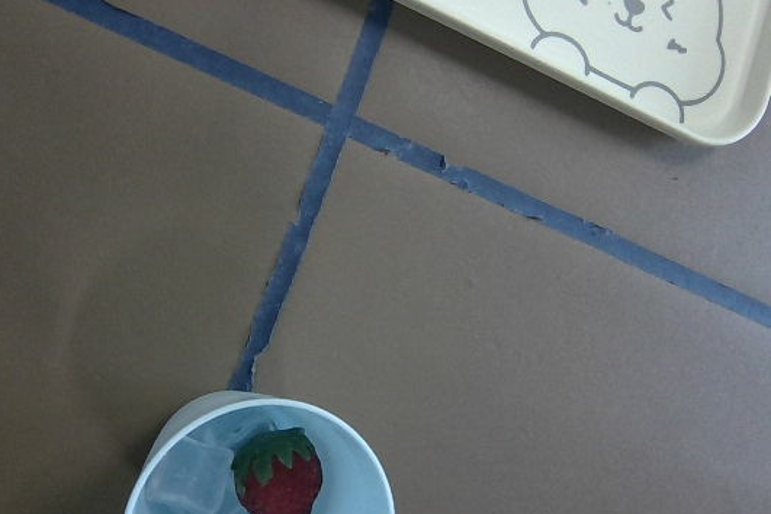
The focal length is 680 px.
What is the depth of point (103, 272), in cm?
25.5
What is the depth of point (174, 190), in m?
0.261
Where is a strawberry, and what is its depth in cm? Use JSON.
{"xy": [275, 466], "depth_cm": 24.0}
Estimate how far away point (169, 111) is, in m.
0.261
